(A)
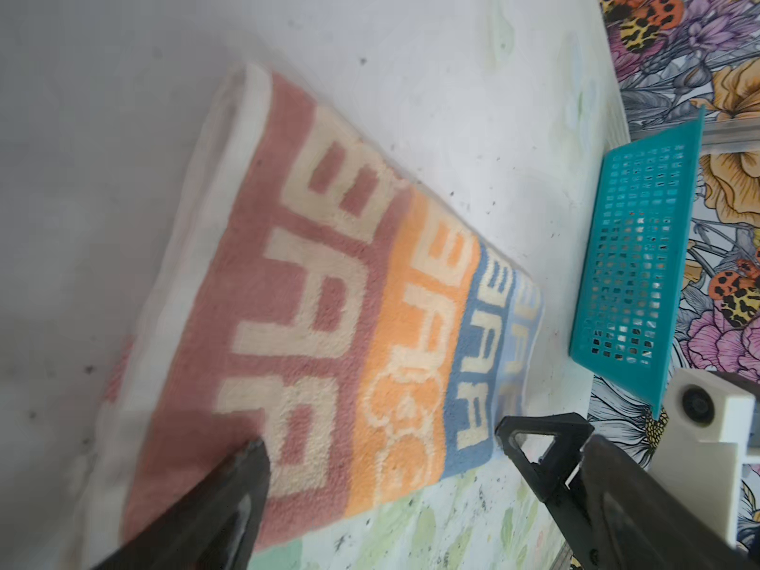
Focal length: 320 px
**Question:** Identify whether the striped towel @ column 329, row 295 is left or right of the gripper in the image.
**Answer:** left

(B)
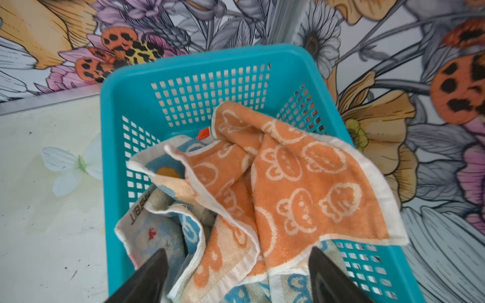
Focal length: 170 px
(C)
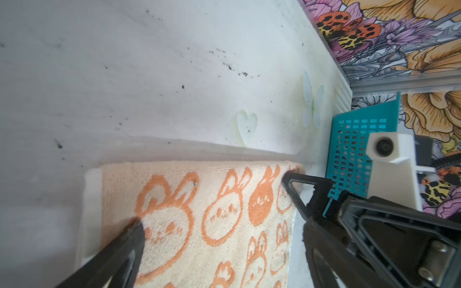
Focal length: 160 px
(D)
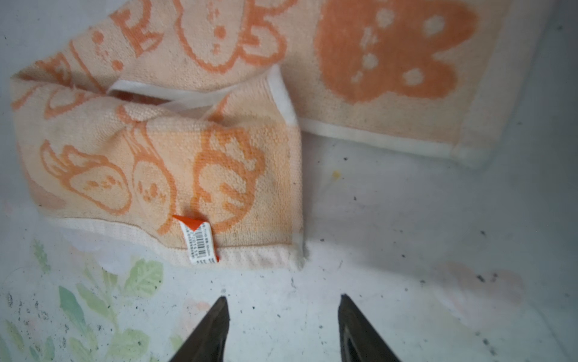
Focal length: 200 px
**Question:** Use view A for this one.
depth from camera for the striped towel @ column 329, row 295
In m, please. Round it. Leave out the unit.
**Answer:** 0.11

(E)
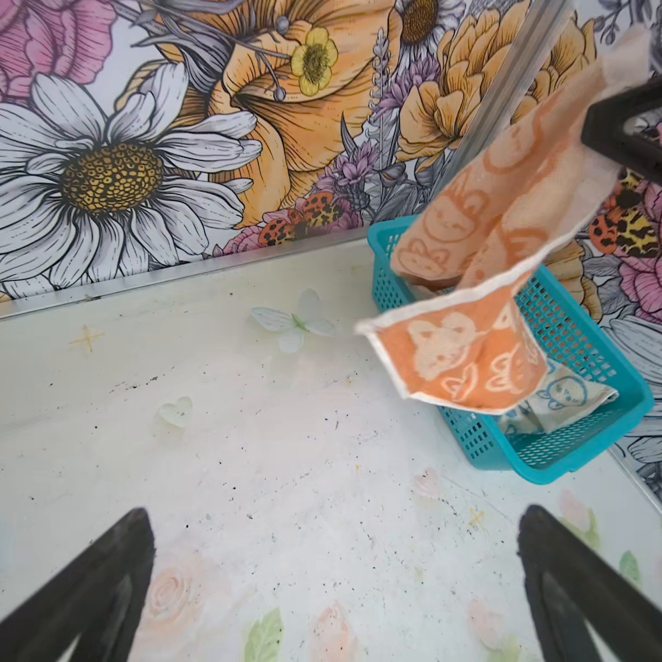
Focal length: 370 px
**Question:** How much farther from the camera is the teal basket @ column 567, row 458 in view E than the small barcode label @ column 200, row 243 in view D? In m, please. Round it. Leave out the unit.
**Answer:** 0.25

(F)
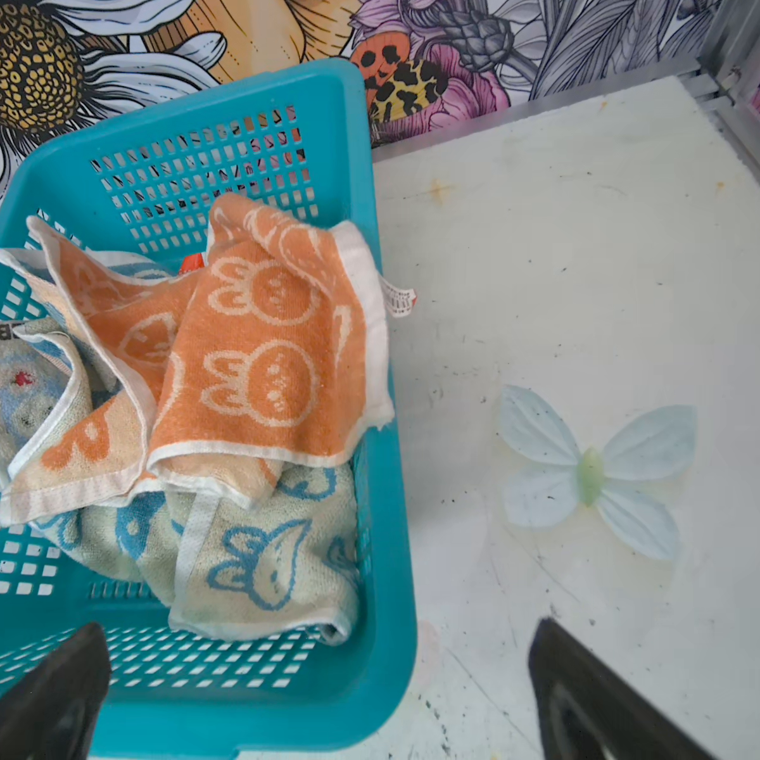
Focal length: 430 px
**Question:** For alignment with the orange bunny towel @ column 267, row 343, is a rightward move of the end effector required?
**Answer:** no

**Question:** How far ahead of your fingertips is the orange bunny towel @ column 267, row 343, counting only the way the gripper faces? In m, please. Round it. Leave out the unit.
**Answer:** 0.17

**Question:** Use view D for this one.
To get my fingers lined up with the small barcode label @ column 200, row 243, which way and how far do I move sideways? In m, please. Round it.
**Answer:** left by 0.05

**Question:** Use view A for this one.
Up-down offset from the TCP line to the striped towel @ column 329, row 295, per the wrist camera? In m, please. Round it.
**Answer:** up by 0.03

